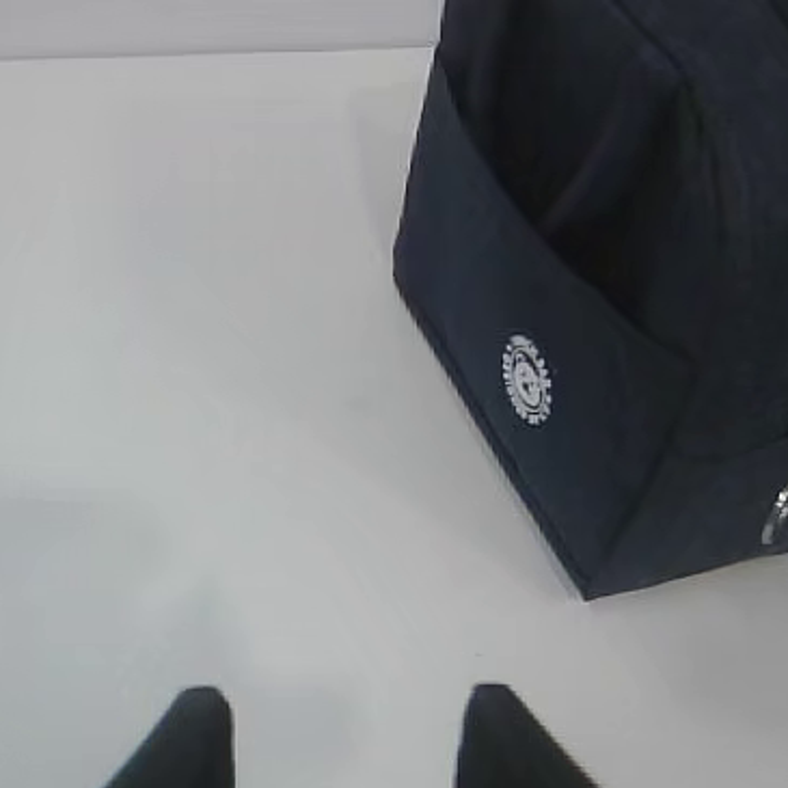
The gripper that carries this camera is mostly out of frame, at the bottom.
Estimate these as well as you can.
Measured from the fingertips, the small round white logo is 0.299 meters away.
